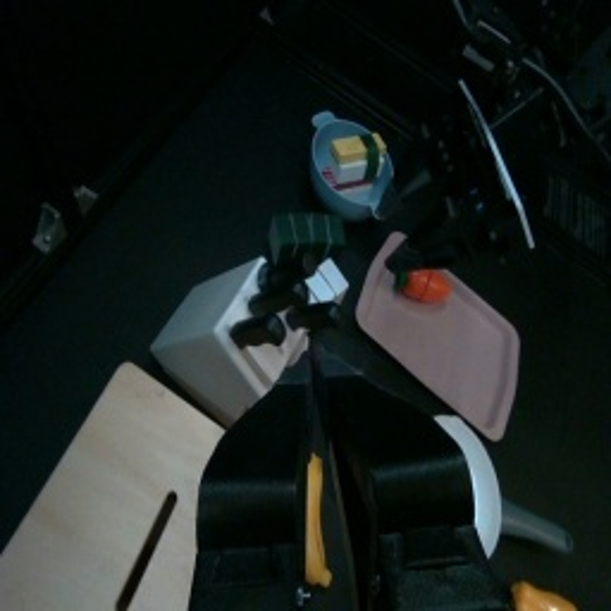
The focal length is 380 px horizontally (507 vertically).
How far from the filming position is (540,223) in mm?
636

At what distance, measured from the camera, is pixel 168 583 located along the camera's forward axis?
0.763ft

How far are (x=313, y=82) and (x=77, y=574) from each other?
1.956ft

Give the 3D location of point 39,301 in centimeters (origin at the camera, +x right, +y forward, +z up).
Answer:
(-27.3, 38.1, 0.5)

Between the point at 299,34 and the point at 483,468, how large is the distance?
0.615 metres

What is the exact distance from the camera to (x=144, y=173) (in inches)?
18.61

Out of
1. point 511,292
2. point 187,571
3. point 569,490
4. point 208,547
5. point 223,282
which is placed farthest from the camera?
point 511,292

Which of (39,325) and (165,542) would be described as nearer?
(165,542)

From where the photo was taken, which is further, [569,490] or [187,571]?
[569,490]

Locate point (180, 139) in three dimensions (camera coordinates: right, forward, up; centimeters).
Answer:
(-17.1, 50.8, 17.3)

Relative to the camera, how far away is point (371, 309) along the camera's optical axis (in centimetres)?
48.7

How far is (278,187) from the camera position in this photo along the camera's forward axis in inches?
20.59

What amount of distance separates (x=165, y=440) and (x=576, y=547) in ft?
1.549

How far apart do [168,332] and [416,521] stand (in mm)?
324

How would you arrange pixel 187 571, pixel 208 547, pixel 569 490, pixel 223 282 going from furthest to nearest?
pixel 569 490, pixel 223 282, pixel 187 571, pixel 208 547

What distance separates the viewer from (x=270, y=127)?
0.563 meters

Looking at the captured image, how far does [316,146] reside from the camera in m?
0.514

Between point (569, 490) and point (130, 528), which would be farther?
point (569, 490)

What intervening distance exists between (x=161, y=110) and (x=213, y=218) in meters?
0.132

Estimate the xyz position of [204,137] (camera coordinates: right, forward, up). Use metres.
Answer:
(-0.142, 0.521, 0.180)

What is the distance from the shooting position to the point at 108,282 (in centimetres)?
40.7

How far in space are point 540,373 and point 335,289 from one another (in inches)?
12.48

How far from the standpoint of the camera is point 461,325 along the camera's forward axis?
0.517 m
